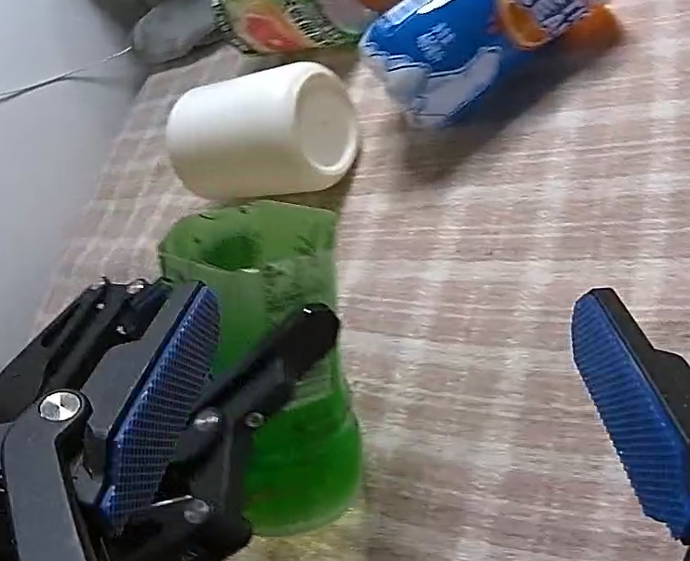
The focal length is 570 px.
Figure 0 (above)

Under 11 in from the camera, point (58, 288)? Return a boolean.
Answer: false
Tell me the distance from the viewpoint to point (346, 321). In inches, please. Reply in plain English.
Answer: That's 10.6 in.
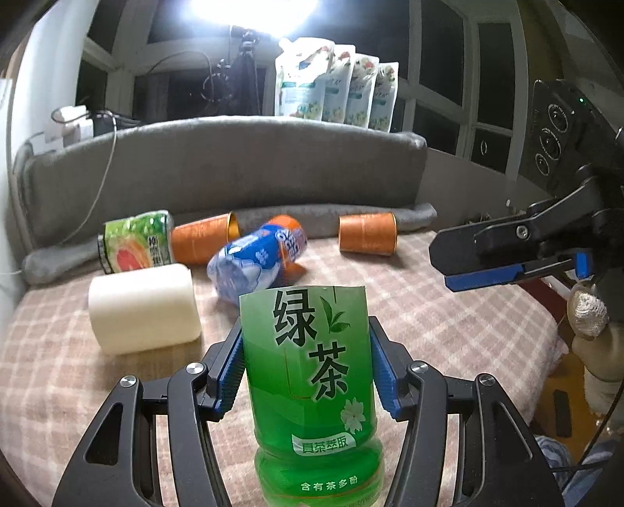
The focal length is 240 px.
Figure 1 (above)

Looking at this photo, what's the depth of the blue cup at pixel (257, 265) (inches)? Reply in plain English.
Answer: That's 8.7 in.
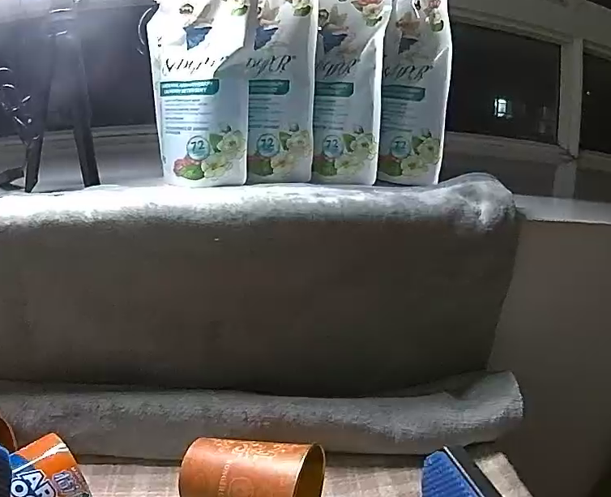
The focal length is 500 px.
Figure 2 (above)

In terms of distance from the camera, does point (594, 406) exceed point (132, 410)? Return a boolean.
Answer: true
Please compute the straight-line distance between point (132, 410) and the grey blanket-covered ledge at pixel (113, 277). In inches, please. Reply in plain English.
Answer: Around 4.0 in, point to point.
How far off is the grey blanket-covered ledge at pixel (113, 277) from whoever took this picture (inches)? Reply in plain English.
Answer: I'd say 13.6 in.
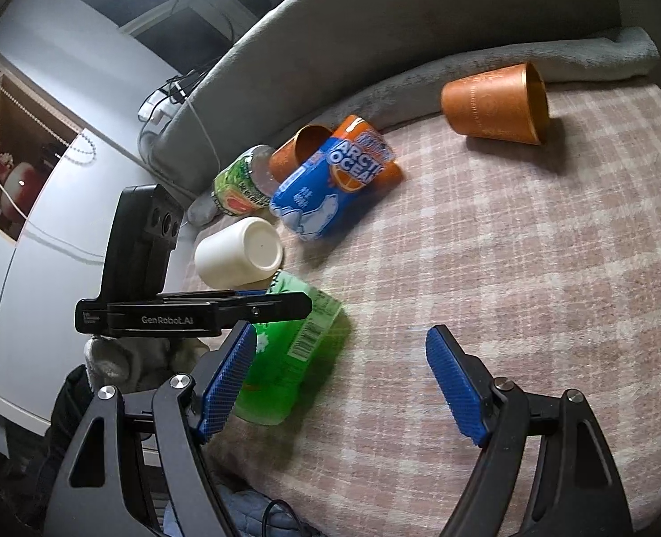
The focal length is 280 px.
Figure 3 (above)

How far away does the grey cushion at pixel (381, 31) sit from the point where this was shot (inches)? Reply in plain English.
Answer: It's 8.0 in away.
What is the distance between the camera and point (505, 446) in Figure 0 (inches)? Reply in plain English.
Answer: 7.9 in, roughly.
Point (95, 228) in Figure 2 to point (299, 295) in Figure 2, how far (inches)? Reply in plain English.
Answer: Best guess: 6.2 in.
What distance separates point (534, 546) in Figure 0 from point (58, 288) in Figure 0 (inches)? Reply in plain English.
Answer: It's about 17.0 in.
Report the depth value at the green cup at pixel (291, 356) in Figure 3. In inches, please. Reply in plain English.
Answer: Approximately 7.1 in.
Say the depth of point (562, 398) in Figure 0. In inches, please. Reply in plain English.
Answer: 7.7 in or so.
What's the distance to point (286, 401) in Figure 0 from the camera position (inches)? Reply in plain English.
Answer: Around 6.2 in.
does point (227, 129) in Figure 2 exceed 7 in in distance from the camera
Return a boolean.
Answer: true
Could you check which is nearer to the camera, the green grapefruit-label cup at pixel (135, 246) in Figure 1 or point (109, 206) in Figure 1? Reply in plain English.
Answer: The green grapefruit-label cup at pixel (135, 246) in Figure 1.
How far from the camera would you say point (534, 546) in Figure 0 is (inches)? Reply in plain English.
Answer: Close to 7.1 in.
